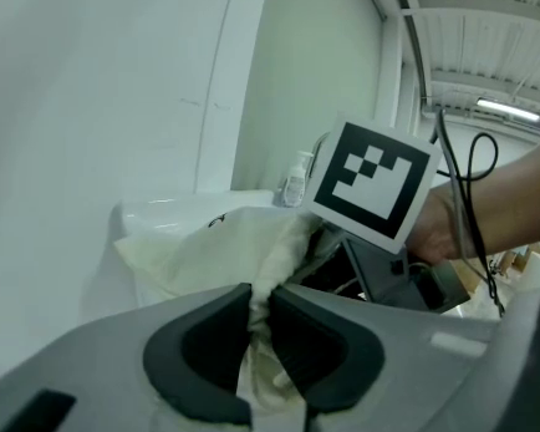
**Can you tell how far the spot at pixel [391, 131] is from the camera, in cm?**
Depth: 9.1 centimeters.

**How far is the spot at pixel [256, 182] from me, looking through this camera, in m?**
Around 0.716 meters.

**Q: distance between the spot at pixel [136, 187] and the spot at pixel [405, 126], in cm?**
~299.3 centimeters

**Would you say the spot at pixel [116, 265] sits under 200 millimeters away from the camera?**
No

